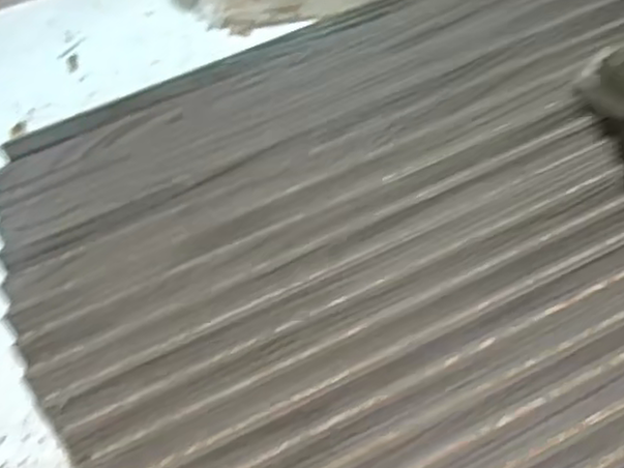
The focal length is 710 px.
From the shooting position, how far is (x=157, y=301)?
42.8cm

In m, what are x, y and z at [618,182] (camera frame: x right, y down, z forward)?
(0.183, -0.030, 0.400)

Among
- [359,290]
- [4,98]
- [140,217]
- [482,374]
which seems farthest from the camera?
[4,98]

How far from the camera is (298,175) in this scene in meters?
0.452

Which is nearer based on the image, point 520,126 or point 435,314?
point 435,314

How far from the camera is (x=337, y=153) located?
0.453 m

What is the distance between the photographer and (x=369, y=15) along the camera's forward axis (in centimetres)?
50.7

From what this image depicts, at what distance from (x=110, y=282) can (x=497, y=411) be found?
0.760ft

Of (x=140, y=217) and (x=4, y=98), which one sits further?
(x=4, y=98)

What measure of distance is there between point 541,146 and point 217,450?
0.255 m

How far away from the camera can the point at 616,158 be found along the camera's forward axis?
1.335 ft

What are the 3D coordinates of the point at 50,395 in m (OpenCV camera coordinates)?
(-0.134, 0.084, 0.411)

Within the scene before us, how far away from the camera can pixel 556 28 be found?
46.3 cm

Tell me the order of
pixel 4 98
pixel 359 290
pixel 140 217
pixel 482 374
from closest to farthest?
pixel 482 374 < pixel 359 290 < pixel 140 217 < pixel 4 98

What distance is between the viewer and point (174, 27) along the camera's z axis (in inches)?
23.28

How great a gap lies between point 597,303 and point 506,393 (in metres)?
0.071

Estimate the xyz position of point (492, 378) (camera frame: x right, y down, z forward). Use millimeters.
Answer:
(96, 76, 370)

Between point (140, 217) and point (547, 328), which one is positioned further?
point (140, 217)

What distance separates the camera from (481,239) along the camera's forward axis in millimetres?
406

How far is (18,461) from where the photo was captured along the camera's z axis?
0.446m

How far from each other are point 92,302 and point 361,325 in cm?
15.4

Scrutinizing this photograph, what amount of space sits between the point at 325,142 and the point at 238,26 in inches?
6.44

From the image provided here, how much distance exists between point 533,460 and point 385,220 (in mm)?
160
